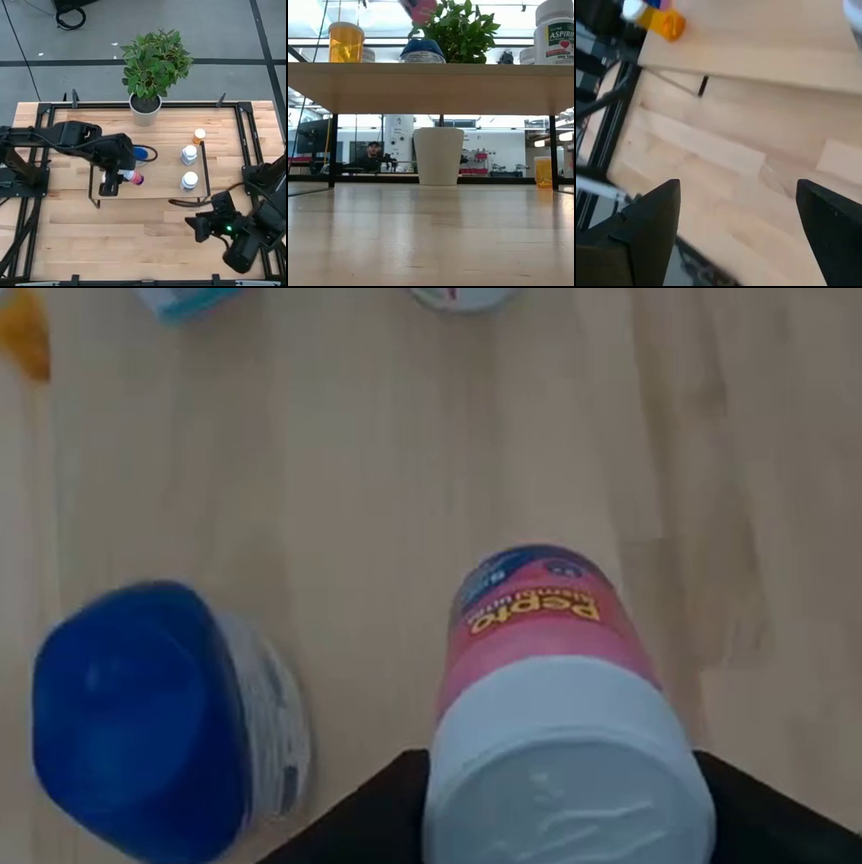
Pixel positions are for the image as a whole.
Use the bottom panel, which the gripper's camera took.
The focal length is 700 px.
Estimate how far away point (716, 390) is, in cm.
41.4
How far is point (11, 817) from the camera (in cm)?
37.2
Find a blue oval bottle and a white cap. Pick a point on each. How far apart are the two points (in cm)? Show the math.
Blue oval bottle: pixel (162, 725), depth ~ 14.5 cm
White cap: pixel (557, 783), depth ~ 8.5 cm
Difference across the image ~ 7.7 cm
Depth difference = 14.5 - 8.5 = 6.0 cm
Distance = sqrt(difference across the image**2 + depth difference**2) = sqrt(7.7**2 + 6.0**2) = 9.8 cm
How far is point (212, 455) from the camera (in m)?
0.248
